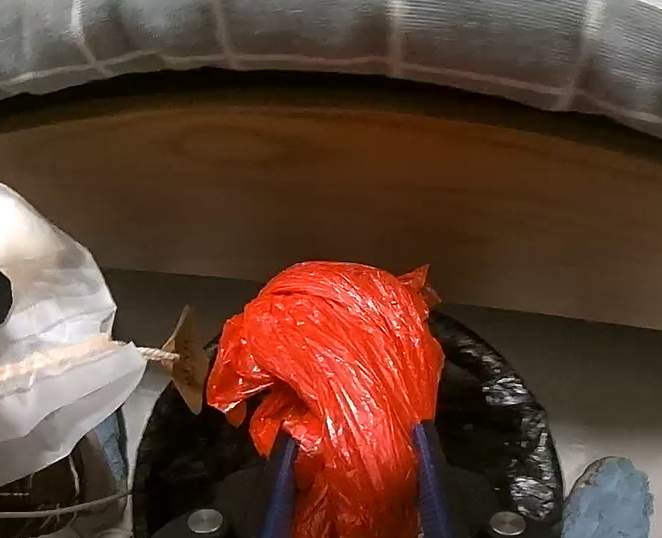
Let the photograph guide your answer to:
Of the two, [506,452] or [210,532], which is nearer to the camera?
[210,532]

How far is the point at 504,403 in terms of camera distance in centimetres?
26.4

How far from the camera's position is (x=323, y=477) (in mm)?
100

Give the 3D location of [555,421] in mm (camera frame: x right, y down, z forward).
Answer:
(266, 176, 475)

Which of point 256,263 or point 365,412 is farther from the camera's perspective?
point 256,263

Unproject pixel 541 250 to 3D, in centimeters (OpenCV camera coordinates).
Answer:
(10.7, -1.2, 21.8)

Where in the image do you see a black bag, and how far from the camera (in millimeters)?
[505,426], 263 millimeters

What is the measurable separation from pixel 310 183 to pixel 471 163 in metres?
0.07

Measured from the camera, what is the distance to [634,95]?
103mm

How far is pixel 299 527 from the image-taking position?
96 millimetres

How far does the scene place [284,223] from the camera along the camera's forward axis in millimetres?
239

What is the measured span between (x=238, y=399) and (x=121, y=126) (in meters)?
0.13

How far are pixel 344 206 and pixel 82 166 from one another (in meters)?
0.14

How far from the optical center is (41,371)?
0.11 m

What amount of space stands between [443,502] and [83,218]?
0.27m

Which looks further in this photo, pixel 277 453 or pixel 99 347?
pixel 99 347

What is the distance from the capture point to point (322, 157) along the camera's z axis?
0.19 metres

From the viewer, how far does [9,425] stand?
0.10 meters
